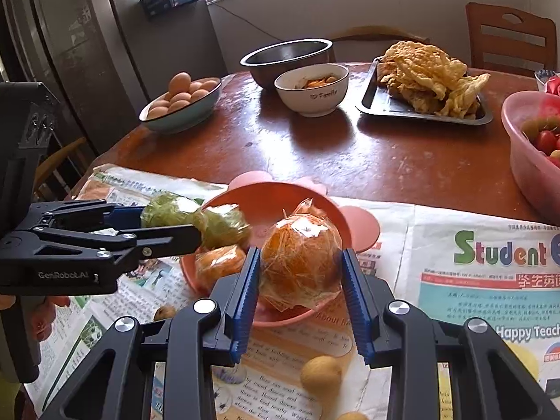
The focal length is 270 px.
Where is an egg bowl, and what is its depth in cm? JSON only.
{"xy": [192, 114], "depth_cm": 44.9}
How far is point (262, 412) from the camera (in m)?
0.13
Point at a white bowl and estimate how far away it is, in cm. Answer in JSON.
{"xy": [317, 102], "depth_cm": 36.7}
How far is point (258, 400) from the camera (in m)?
0.14
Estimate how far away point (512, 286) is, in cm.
15.6
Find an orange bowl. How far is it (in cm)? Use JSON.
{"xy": [265, 202], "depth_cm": 26.5}
